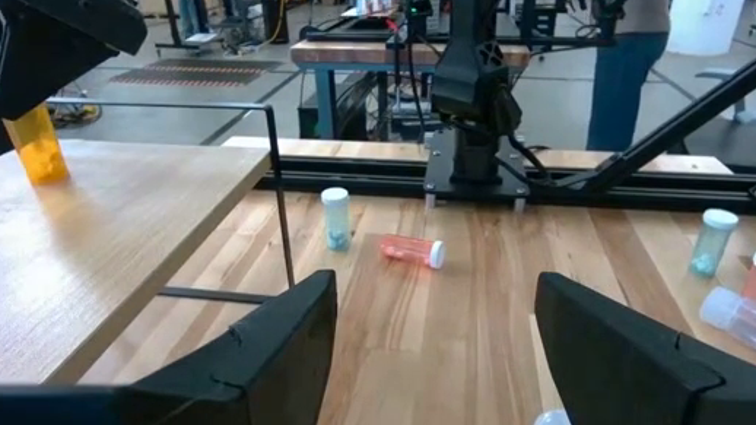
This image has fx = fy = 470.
left or right of the gripper, the orange medicine bottle seen at (40, 148)? left
Would a 9 centimetres advance of the TCP along its approach vector fall short of the orange medicine bottle seen at (40, 148)? Write 1 for yes and 0 for no. 1
